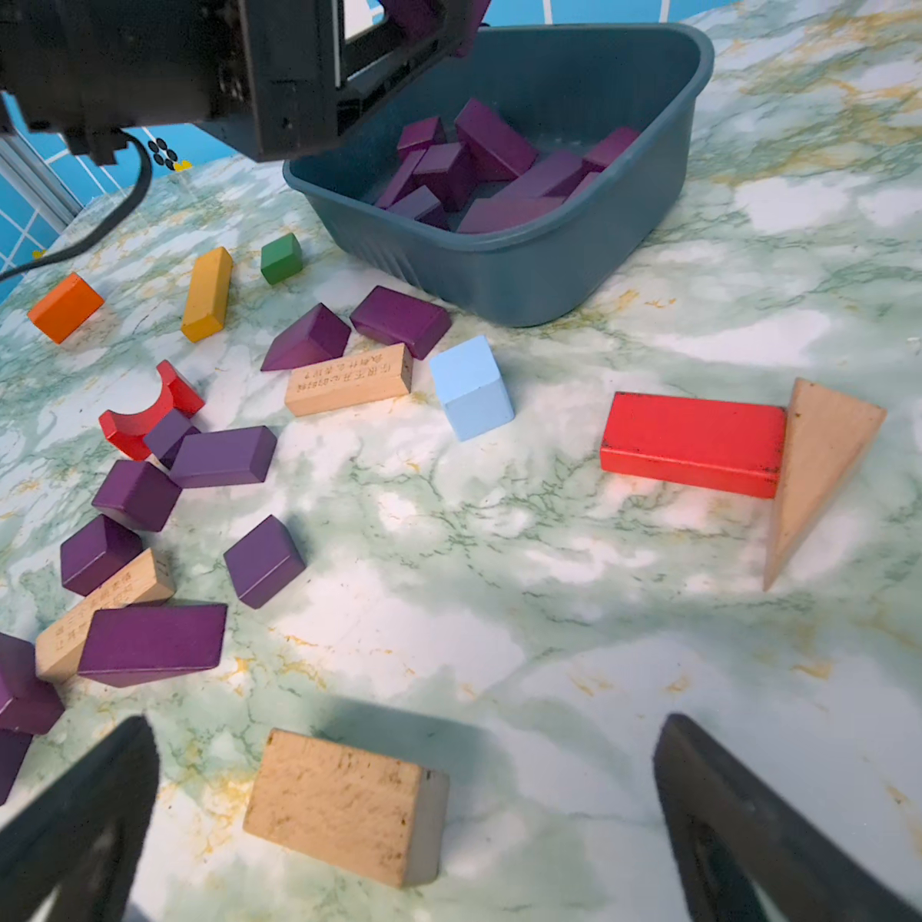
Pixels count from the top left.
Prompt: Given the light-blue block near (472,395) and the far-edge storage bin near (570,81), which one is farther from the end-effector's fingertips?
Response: The far-edge storage bin.

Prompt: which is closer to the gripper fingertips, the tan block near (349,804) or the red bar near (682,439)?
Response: The tan block.

